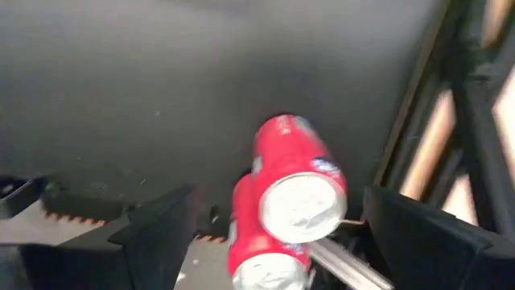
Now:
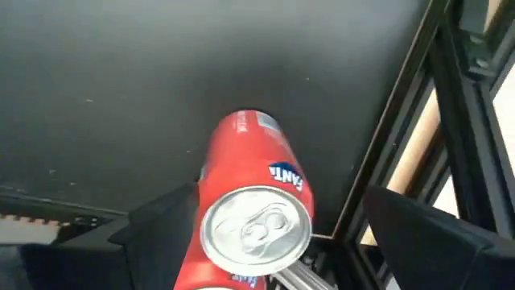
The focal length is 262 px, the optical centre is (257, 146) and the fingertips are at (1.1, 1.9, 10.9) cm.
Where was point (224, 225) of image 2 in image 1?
[276, 204]
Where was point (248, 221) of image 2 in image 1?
[295, 200]
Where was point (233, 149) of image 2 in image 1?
[279, 147]
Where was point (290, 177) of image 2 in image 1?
[325, 166]
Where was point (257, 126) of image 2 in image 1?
[296, 128]
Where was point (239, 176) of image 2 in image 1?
[288, 167]
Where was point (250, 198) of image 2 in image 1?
[297, 182]
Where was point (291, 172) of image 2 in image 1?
[326, 162]
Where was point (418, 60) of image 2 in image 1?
[433, 65]
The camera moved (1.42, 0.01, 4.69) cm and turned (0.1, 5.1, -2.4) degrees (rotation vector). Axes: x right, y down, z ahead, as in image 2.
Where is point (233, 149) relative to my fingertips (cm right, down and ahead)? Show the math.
In image 1: (279, 147)
Lens distortion: small
Without the rotation = (279, 147) rotated by (-0.1, -5.1, 2.4) degrees = (256, 148)
Disparity in x = 256 - 233 = 23 px
Pixels from centre = 256 - 257 = -1 px
Depth = (focal length · move right - pixels from centre · move ahead) / disparity = (262 · 1.42 - (-1) · 4.69) / 23 = (372.04 - (-4.69)) / 23 = 376.73 / 23 = 16.4 cm
Right of the camera = (x - centre x) · depth / focal length = (233 - 257) · 16.4 / 262 = -1.5 cm
Down from the camera = (y - centre y) · depth / focal length = (149 - 146) · 16.4 / 262 = 0.2 cm
From the fingertips = (right, down, depth) - fingertips = (-1.5, 0.2, 16.4) - (1.1, 1.9, 10.9) = (-2.6, -1.7, 5.5) cm
Would closing now pinch that exact spot? no
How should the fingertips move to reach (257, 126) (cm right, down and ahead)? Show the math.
In image 1: (296, 128)
Lens distortion: small
Without the rotation = (296, 128) rotated by (-0.1, -5.1, 2.4) degrees = (273, 130)
Disparity in x = 273 - 257 = 16 px
Pixels from centre = 273 - 257 = 16 px
Depth = (focal length · move right - pixels from centre · move ahead) / disparity = (262 · 1.42 - 16 · 4.69) / 16 = (372.04 - 75.04) / 16 = 297 / 16 = 18.6 cm
Right of the camera = (x - centre x) · depth / focal length = (257 - 257) · 18.6 / 262 = 0.0 cm
Down from the camera = (y - centre y) · depth / focal length = (126 - 146) · 18.6 / 262 = -1.4 cm
From the fingertips = (right, down, depth) - fingertips = (0.0, -1.4, 18.6) - (1.1, 1.9, 10.9) = (-1.1, -3.3, 7.7) cm
Would closing now pinch that exact spot? no
